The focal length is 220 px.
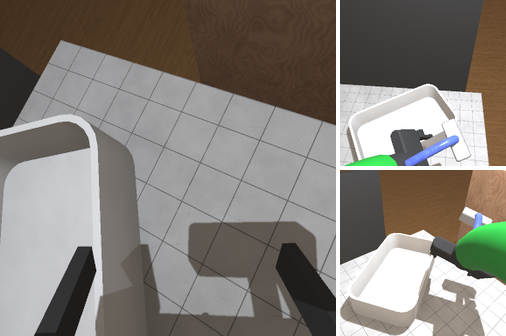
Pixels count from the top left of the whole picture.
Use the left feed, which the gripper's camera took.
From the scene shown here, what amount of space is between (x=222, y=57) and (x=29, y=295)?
0.648 m

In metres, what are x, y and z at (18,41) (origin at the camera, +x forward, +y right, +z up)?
(1.396, -0.947, 0.800)

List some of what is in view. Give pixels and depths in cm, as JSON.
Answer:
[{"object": "bin", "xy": [40, 228], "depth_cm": 22.4}]

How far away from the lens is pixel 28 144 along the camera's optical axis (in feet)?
0.660

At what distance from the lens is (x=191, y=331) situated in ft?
0.562

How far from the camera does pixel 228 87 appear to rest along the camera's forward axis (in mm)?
732

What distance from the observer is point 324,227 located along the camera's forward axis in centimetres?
16.1

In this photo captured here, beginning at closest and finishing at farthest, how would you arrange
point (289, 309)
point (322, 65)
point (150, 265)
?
point (289, 309)
point (150, 265)
point (322, 65)

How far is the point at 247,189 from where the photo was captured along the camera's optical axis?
18.1cm

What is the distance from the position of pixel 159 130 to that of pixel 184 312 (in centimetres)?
15.9

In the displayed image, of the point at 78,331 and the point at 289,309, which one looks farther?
the point at 78,331

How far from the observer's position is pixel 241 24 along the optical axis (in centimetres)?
47.3

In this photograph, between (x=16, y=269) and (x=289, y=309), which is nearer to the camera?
(x=289, y=309)

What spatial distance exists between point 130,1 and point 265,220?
145.0 centimetres

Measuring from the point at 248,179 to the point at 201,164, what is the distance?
4.2cm

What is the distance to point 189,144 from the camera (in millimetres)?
202

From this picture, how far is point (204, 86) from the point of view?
8.26 inches

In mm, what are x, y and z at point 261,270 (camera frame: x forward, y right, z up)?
(166, 72, -79)
